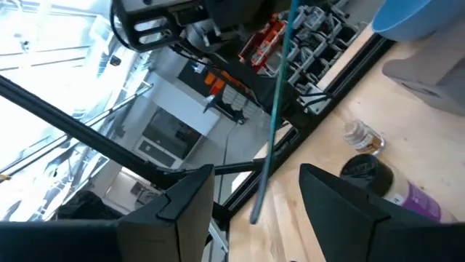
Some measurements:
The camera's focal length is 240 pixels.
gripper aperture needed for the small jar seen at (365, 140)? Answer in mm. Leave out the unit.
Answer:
38
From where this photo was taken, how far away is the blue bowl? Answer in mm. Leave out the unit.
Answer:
379
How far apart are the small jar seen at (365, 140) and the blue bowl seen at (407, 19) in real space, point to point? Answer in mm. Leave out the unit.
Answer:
215
